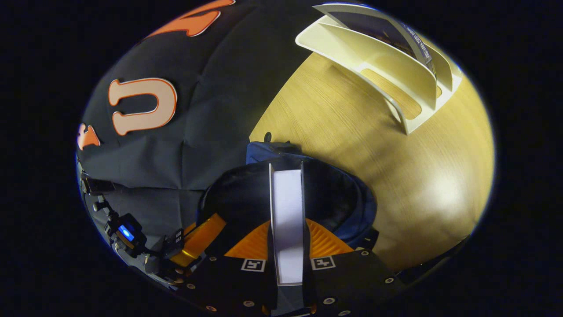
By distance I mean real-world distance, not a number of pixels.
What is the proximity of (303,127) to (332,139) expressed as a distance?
11.3 cm

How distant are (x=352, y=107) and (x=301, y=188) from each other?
0.279 m

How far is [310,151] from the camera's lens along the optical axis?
0.396 meters

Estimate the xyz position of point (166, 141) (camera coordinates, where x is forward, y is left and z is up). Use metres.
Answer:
(0.467, 0.521, 0.104)

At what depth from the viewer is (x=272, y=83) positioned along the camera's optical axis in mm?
464

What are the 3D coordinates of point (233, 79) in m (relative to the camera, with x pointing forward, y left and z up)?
(0.374, 0.164, 0.309)

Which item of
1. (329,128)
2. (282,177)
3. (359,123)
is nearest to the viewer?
(282,177)

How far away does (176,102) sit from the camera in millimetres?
341

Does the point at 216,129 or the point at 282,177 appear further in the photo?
the point at 216,129

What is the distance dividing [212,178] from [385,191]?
0.786 metres

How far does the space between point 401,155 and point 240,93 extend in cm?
53.4

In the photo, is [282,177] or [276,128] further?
[276,128]

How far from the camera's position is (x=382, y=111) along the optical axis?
228 millimetres

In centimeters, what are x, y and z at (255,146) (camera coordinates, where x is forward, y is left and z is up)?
(38.7, 7.5, 4.8)

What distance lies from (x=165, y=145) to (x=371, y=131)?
759mm

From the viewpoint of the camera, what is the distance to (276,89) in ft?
1.634

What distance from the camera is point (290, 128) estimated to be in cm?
46.8

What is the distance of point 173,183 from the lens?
1.874 feet

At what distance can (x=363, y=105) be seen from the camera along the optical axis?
0.869ft

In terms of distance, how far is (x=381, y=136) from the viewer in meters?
0.239

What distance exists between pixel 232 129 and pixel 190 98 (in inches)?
11.07

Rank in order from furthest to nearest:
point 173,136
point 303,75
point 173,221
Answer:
point 173,221 → point 173,136 → point 303,75
